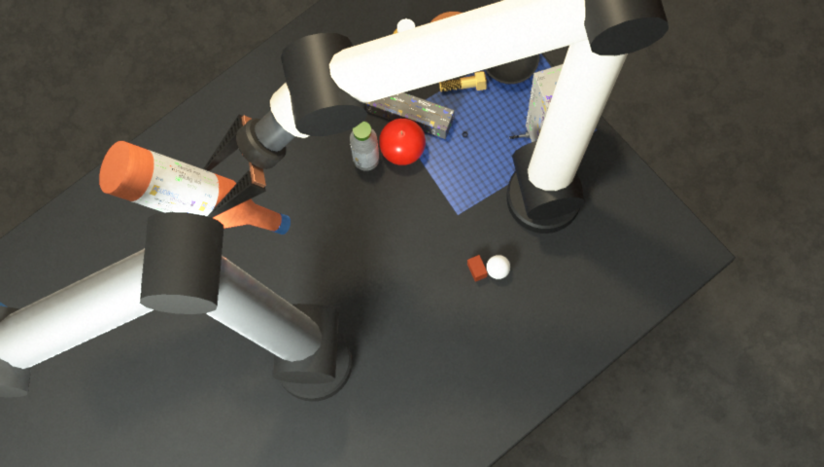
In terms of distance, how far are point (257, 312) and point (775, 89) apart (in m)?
1.941

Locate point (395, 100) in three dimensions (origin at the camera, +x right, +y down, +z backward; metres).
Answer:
(-0.028, -0.230, -2.349)

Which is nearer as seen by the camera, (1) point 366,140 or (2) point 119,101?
(1) point 366,140

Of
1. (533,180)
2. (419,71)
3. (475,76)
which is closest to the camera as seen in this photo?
(419,71)

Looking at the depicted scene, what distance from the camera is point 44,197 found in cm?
332.0

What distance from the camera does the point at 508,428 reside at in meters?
2.211

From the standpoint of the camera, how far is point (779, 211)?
128.81 inches

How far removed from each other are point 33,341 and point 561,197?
86.3 centimetres

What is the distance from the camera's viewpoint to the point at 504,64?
240.1 cm

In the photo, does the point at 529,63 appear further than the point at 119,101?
No

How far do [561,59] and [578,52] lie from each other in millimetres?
1684

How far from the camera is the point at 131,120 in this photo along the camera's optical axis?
11.082ft

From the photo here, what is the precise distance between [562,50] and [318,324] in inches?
61.16

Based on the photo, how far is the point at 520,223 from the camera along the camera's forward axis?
2303 mm

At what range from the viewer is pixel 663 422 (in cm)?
312.4

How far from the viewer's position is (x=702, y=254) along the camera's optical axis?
2.293 meters

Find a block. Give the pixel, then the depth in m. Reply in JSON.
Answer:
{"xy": [477, 268], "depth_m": 2.267}

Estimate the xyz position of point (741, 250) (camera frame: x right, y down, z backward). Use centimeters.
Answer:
(79.1, 4.1, -324.4)
